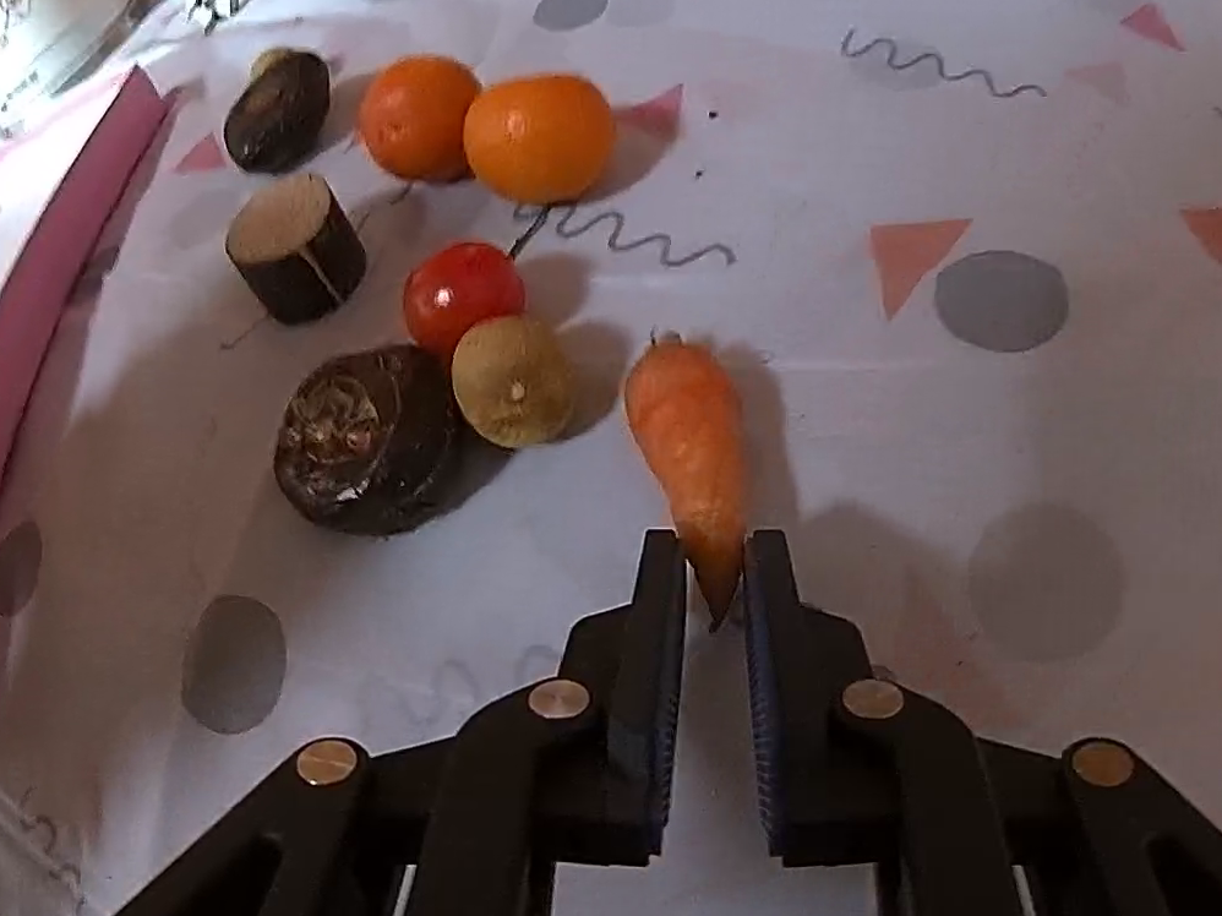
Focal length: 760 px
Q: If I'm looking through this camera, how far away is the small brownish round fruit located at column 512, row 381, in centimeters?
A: approximately 14.4 cm
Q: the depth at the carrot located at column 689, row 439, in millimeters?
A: approximately 136 mm
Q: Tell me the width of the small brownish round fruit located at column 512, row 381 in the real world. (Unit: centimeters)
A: approximately 2.5 cm
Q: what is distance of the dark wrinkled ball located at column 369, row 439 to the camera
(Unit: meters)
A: approximately 0.136 m
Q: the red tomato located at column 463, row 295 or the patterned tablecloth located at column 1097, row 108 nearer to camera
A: the red tomato
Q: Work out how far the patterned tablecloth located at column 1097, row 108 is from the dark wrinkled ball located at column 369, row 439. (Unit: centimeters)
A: approximately 21.8 cm
